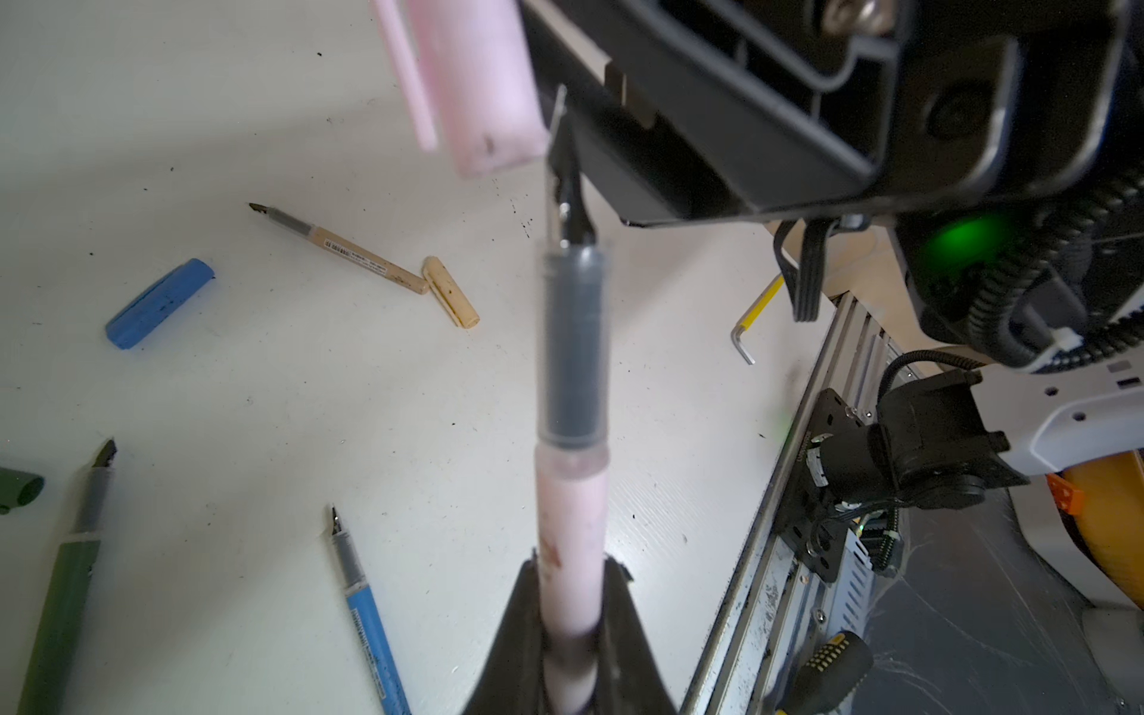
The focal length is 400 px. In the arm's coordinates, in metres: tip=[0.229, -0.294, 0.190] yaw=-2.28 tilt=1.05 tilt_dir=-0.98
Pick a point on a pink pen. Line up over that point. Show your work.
Pink pen: at (572, 527)
Spot straight below the gripper: (439, 598)
Error right in the image ≈ -0.016 m (measured parallel to the ground, though from here the point appears right of the landing spot)
Error up in the image ≈ 0.006 m
Image right, in the arm's axes = (cos(yaw), sin(yaw)) = (cos(-2.28), sin(-2.28)) = (-0.651, -0.759)
Image up, in the arm's axes = (-sin(yaw), cos(yaw)) = (0.759, -0.651)
Move = error right · image right + error up · image up = -0.016 · (-0.651, -0.759) + 0.006 · (0.759, -0.651) = (0.015, 0.008) m
Goal = tip + move = (0.229, -0.294) + (0.015, 0.008) = (0.244, -0.286) m
Distance to move = √(0.015² + 0.008²) = 0.017 m
Lined up before the move (within 0.02 m)? 0.017 < 0.02, so yes
